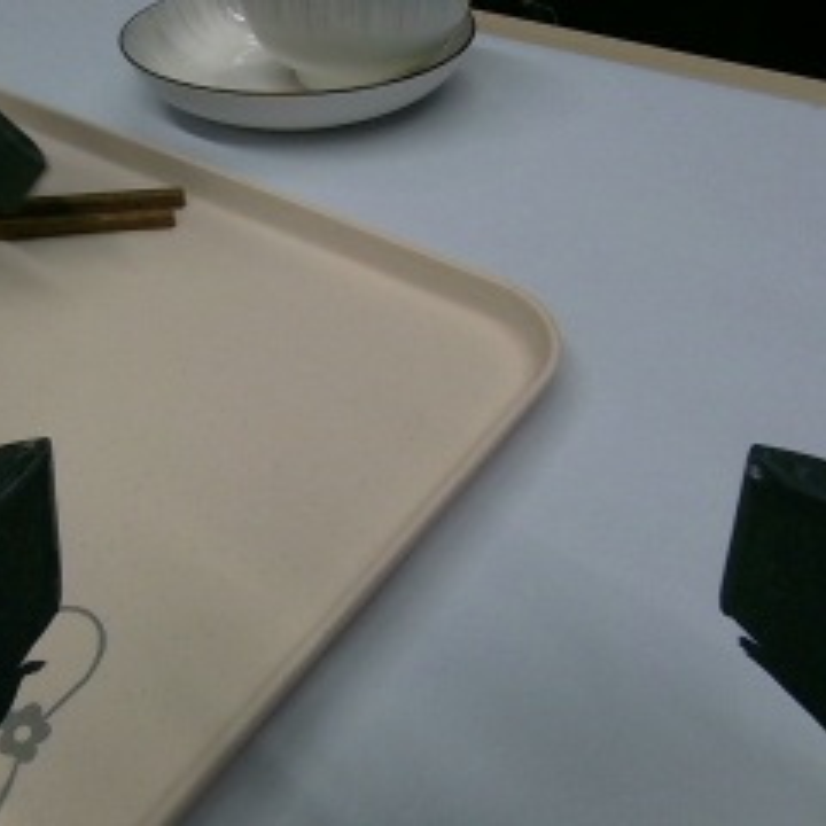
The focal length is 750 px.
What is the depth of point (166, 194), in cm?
30.2
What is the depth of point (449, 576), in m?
0.185
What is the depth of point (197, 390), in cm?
23.1
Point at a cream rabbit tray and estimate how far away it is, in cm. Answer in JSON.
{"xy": [273, 373], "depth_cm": 23.4}
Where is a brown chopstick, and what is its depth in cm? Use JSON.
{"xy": [122, 211], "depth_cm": 30.0}
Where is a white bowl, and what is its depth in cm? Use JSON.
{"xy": [349, 43], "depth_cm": 34.3}
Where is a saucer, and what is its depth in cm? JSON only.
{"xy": [191, 49], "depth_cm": 40.0}
